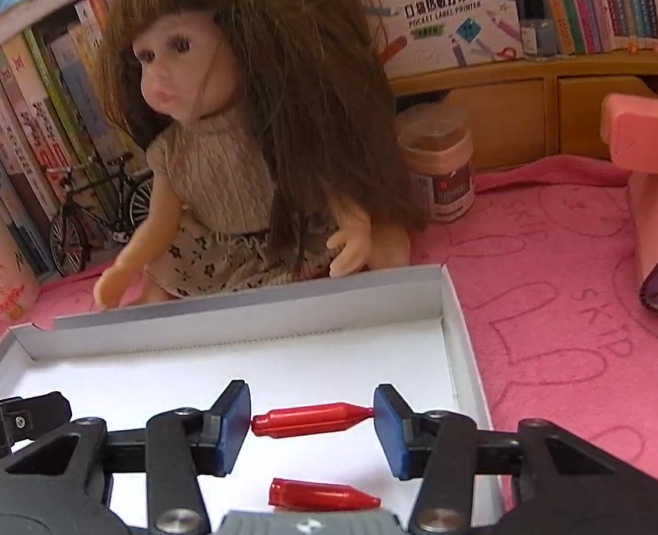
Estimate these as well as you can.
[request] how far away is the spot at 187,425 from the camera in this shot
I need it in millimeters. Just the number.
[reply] 96
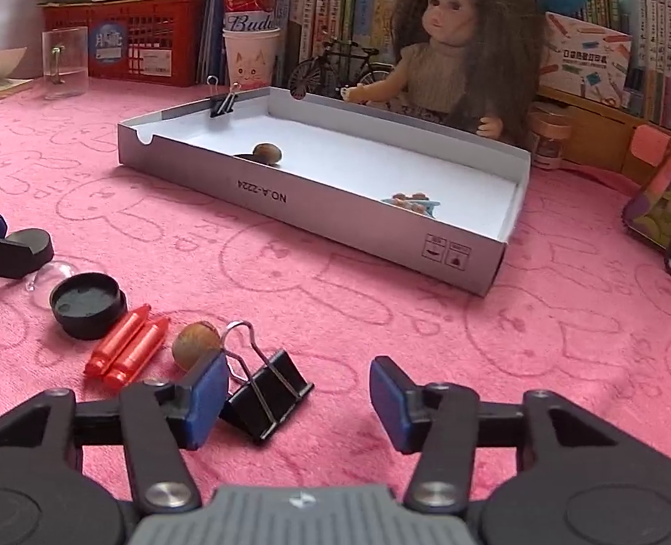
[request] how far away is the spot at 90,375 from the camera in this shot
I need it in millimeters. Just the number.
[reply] 161
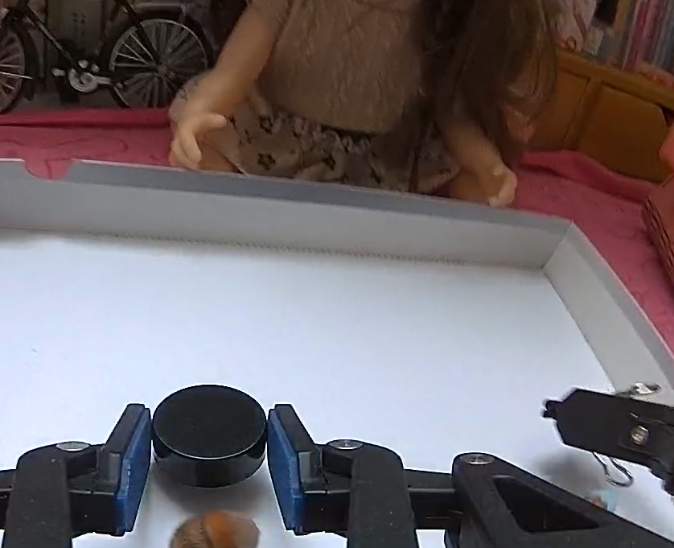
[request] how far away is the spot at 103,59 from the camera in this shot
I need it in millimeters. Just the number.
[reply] 325
